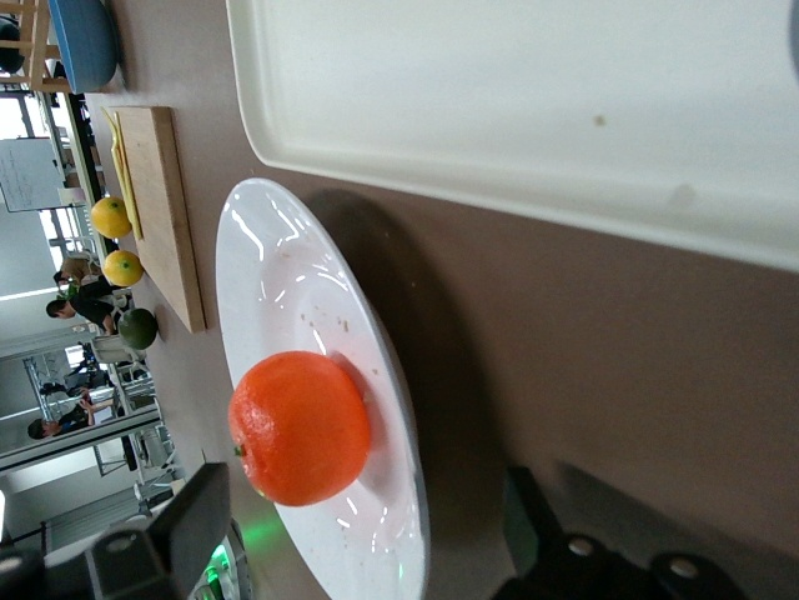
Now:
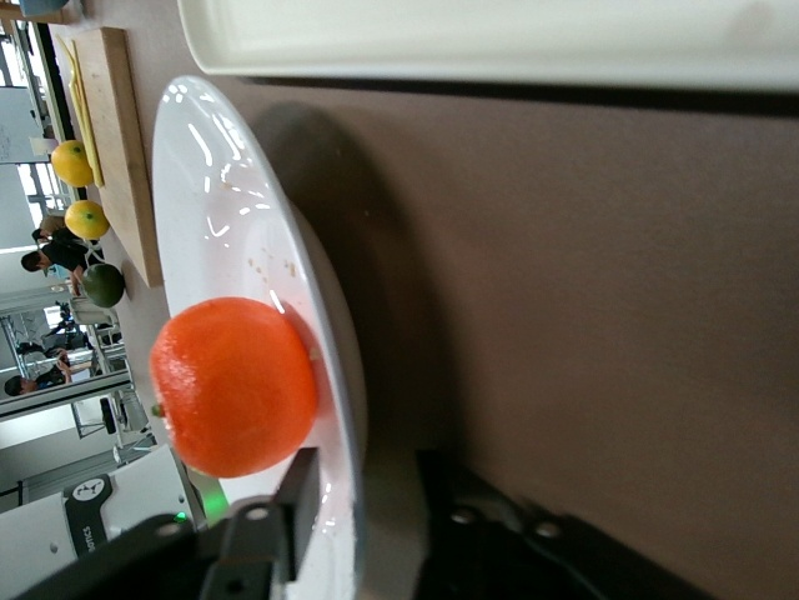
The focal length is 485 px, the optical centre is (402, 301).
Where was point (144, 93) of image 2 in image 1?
[190, 162]
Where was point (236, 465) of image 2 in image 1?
[308, 495]
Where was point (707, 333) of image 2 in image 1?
[677, 386]
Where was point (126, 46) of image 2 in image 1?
[173, 121]
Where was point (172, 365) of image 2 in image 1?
[254, 413]
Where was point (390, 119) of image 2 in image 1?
[432, 216]
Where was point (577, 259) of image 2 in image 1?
[584, 331]
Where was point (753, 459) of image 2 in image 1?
[714, 473]
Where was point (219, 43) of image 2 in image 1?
[274, 137]
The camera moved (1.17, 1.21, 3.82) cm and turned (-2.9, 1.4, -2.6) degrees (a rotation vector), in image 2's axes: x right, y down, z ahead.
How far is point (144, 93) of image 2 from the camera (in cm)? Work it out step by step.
Match in image 1: (190, 162)
Lens distortion: small
Without the rotation = (190, 162) rotated by (2.9, -1.4, 2.6) degrees = (179, 123)
Shift in x = 179 - 144 = 35 px
Pixels from centre = 179 - 402 = -223 px
Depth = (focal length × move right - pixels from centre × move ahead) / shift = (485 × 1.17 - (-223) × 3.82) / 35 = (567.45 - (-851.86)) / 35 = 1419.31 / 35 = 40.6 cm
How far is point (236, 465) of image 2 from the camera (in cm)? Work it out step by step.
Match in image 1: (308, 495)
Lens distortion: small
Without the rotation = (308, 495) rotated by (2.9, -1.4, 2.6) degrees = (289, 463)
Shift in x = 289 - 236 = 53 px
Pixels from centre = 289 - 402 = -113 px
Depth = (focal length × move right - pixels from centre × move ahead) / shift = (485 × 1.17 - (-113) × 3.82) / 53 = (567.45 - (-431.66)) / 53 = 999.11 / 53 = 18.9 cm
